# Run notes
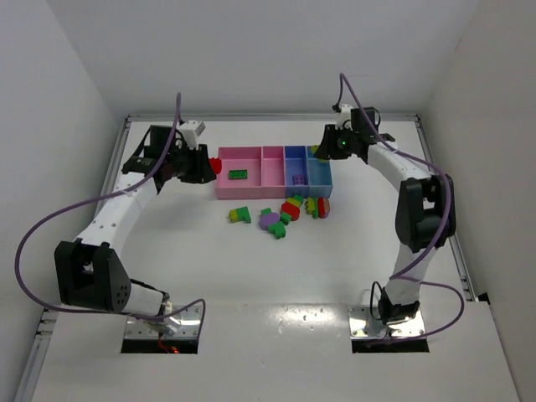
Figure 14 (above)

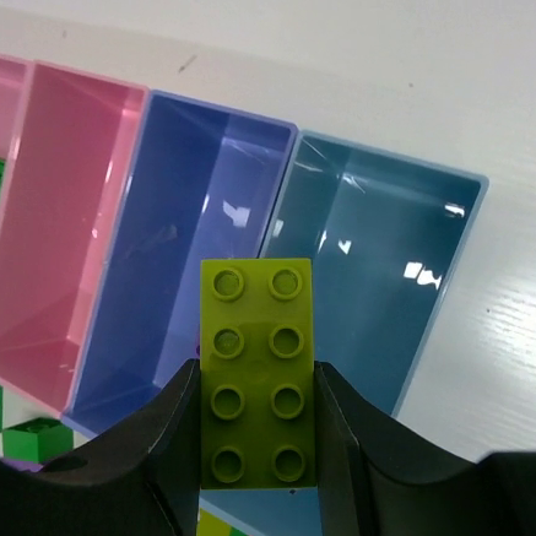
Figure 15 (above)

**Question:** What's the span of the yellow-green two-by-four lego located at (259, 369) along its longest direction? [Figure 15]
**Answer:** Approximately 62 millimetres

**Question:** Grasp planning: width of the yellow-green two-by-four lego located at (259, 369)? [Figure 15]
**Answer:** Approximately 30 millimetres

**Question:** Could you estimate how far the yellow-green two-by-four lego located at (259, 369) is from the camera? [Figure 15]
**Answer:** Approximately 131 millimetres

